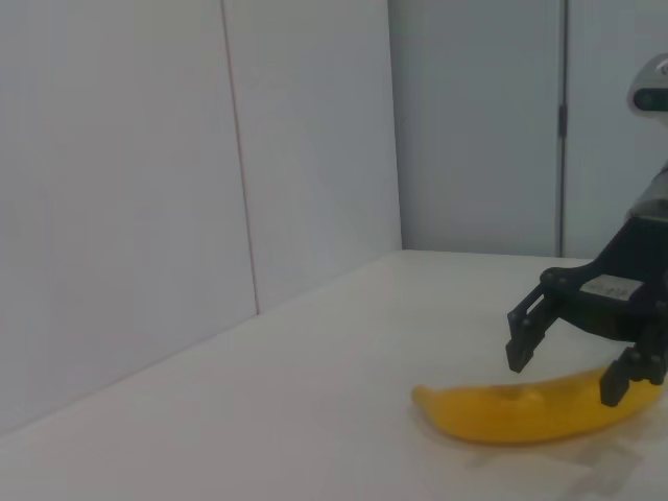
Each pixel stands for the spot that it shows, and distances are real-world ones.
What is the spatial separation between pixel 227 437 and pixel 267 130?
0.390 meters

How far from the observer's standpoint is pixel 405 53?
96.2cm

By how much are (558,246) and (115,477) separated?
692 millimetres

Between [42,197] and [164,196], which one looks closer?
[42,197]

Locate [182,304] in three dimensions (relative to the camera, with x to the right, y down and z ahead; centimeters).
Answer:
(-14.9, 5.3, 65.6)

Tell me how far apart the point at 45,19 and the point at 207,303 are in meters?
0.312

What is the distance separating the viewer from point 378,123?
953 mm

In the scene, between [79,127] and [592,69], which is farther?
[592,69]

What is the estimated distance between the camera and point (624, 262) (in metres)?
0.390

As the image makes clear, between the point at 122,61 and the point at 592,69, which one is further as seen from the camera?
the point at 592,69

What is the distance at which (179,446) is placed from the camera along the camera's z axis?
1.530 ft

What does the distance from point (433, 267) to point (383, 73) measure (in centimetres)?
30.0

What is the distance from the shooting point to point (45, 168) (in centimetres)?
52.2

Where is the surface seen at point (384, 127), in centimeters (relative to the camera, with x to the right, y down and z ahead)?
(8.8, -19.1, 96.8)

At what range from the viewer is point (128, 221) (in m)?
0.594

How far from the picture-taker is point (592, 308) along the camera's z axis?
14.99 inches

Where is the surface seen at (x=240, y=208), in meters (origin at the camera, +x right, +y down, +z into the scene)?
(-0.098, -0.051, 0.718)

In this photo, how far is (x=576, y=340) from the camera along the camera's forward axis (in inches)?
23.47

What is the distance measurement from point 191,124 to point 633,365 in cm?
46.2

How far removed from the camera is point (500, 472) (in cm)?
39.6

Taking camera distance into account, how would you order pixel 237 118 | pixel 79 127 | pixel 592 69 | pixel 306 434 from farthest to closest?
pixel 592 69
pixel 237 118
pixel 79 127
pixel 306 434

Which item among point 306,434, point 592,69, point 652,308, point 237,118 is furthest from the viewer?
point 592,69

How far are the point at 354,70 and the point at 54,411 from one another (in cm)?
58.3
